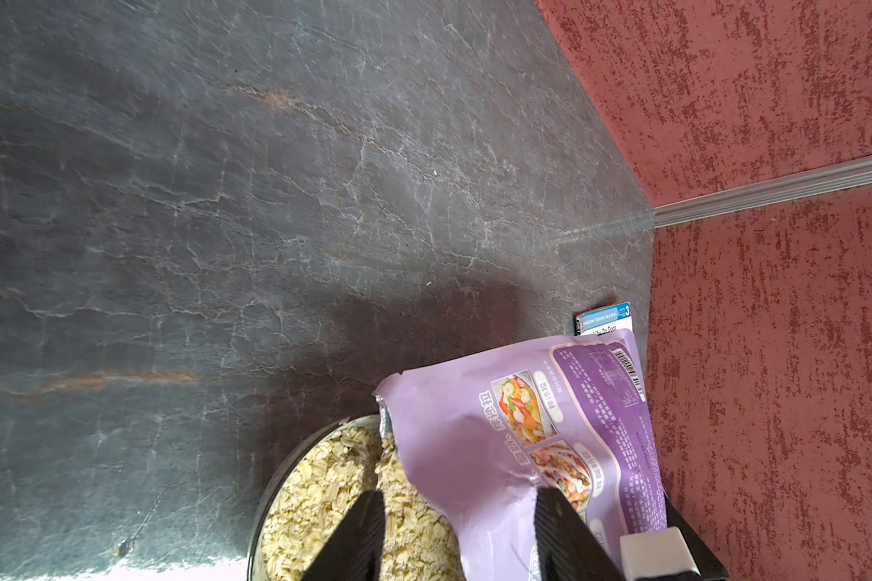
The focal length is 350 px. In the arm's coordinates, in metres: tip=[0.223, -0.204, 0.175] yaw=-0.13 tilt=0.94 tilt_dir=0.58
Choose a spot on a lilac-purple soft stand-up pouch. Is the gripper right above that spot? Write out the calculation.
Lilac-purple soft stand-up pouch: pixel (514, 419)
Going straight down, the gripper lands at: (261, 416)
Offset right in the image ≈ 0.101 m
Offset up in the image ≈ -0.001 m
Image right, in the arm's axes = (cos(yaw), sin(yaw)) = (cos(-0.13), sin(-0.13)) = (0.992, -0.130)
Image up, in the arm's axes = (-sin(yaw), cos(yaw)) = (0.130, 0.992)
Move = offset right * image right + offset up * image up = 0.101 * (0.992, -0.130) + (-0.001) * (0.130, 0.992) = (0.100, -0.014) m
Target = tip + move = (0.223, -0.204) + (0.100, -0.014) = (0.323, -0.218) m
Distance to move = sqrt(0.100^2 + (-0.014)^2) = 0.101 m
Lined up (within 0.02 m)? 0.101 >= 0.02, so no
